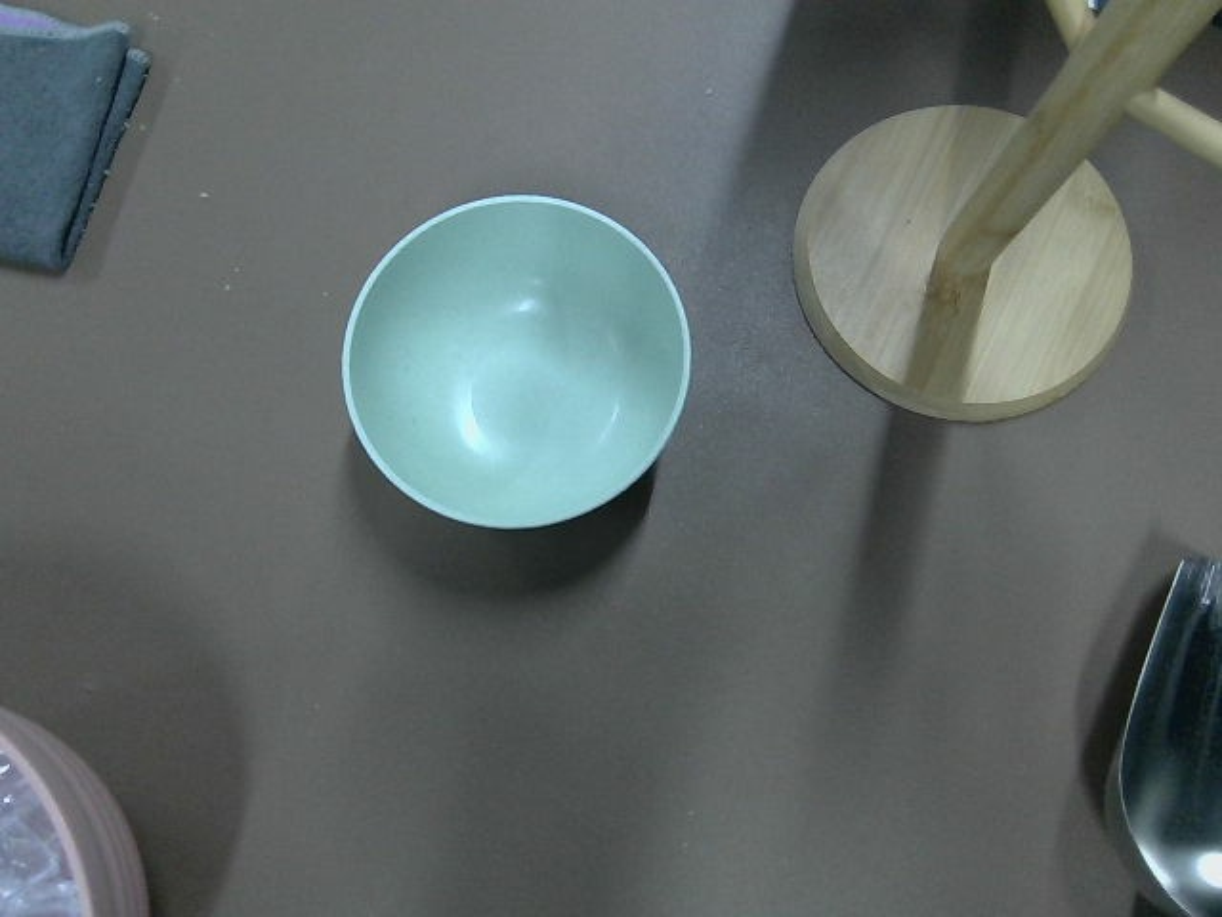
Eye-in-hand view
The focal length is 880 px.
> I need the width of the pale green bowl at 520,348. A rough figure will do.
0.13 m wide.
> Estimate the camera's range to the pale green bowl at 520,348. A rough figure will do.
Its depth is about 0.39 m.
